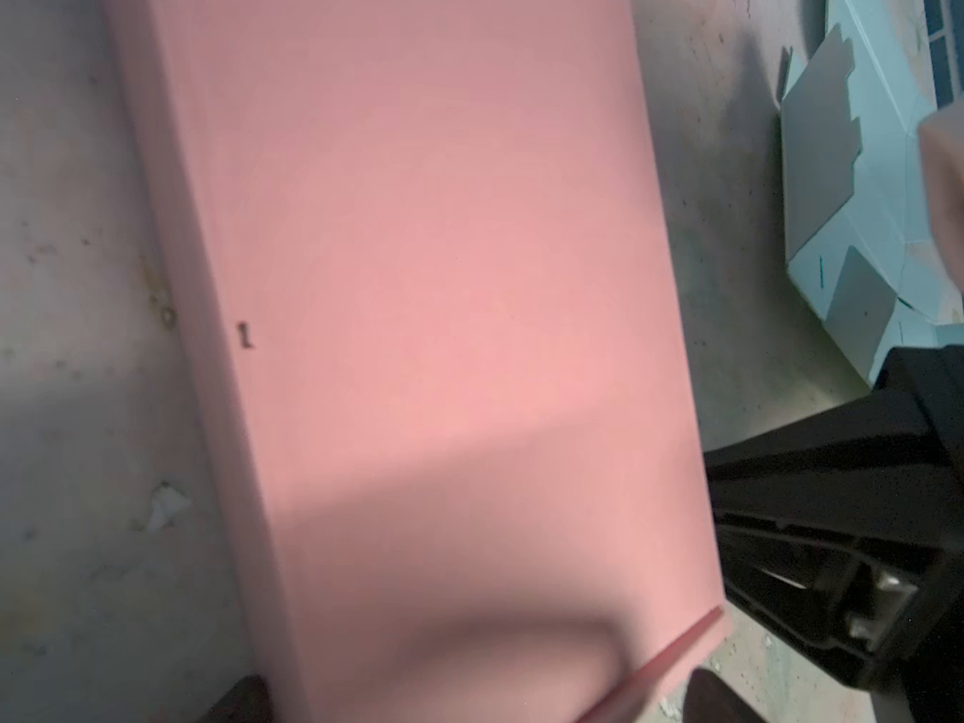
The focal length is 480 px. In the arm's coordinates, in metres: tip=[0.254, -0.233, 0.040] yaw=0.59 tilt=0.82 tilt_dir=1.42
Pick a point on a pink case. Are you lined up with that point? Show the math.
Pink case: at (389, 109)
Where the gripper would land if lowered vertically: (469, 695)
Offset right in the picture ≈ -0.023 m
Offset up in the picture ≈ 0.099 m
Picture right, in the arm's axes = (cos(yaw), sin(yaw)) = (cos(0.59), sin(0.59)) = (0.831, 0.556)
Picture up, in the arm's axes = (-sin(yaw), cos(yaw)) = (-0.556, 0.831)
Move = offset right * picture right + offset up * picture up = -0.023 * (0.831, 0.556) + 0.099 * (-0.556, 0.831) = (-0.074, 0.069) m
Goal = tip + move = (0.254, -0.233) + (-0.074, 0.069) = (0.180, -0.164) m
Distance to move = sqrt((-0.074)^2 + 0.069^2) = 0.101 m
Lined up (within 0.02 m)? 0.101 >= 0.02, so no
